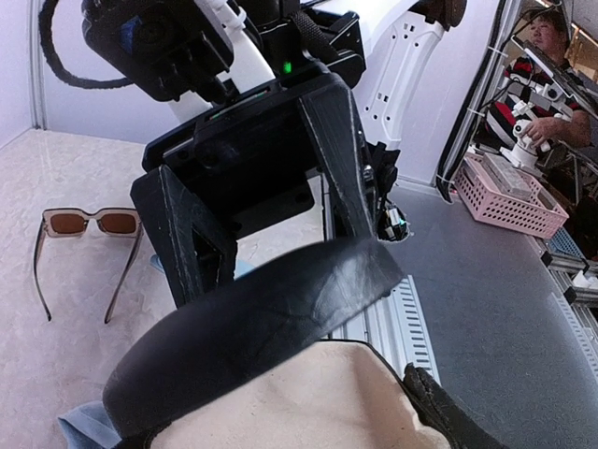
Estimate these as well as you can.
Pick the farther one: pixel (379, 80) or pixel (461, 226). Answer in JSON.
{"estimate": "pixel (461, 226)"}

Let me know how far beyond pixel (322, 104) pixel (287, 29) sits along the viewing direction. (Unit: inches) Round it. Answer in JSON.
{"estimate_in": 3}

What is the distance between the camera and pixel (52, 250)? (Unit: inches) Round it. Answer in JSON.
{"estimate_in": 14}

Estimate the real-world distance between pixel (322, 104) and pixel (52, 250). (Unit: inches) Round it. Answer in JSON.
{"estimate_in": 16}

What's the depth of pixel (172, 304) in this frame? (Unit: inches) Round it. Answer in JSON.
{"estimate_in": 14}

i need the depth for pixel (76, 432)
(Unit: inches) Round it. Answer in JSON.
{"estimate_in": 7}

